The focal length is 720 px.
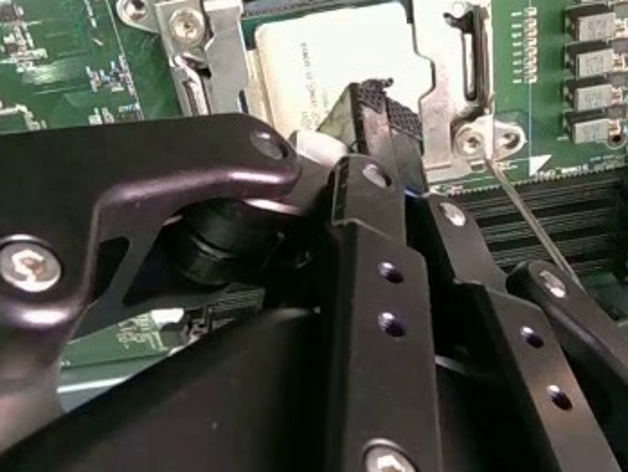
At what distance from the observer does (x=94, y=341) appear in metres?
0.24

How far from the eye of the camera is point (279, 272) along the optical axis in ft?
0.38

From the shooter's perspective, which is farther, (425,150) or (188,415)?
(425,150)

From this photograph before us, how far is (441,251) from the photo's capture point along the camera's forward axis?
11.8cm

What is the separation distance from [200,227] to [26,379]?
0.04m

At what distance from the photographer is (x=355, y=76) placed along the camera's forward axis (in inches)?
7.13

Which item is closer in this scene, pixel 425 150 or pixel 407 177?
pixel 407 177

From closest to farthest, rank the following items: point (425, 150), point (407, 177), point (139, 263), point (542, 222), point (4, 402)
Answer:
1. point (4, 402)
2. point (139, 263)
3. point (407, 177)
4. point (425, 150)
5. point (542, 222)

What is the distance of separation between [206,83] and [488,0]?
75mm

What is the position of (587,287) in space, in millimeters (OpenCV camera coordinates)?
(91, 17, 238)

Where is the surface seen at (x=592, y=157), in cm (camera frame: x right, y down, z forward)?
(8.3, -2.3, 20.9)

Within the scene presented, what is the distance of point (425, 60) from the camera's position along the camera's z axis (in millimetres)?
181

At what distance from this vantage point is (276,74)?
18.0 cm

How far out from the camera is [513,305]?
4.14 inches

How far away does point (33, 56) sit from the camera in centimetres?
18.1

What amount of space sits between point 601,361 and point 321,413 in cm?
5.3

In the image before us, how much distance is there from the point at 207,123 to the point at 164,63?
0.08m

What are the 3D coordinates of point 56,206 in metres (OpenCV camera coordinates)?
(-0.030, -0.003, 0.082)

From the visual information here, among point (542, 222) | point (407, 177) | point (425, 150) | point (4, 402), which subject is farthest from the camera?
point (542, 222)

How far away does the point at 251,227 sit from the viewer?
0.11m

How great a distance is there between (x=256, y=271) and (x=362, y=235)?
23 millimetres

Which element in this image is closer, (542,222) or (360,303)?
(360,303)
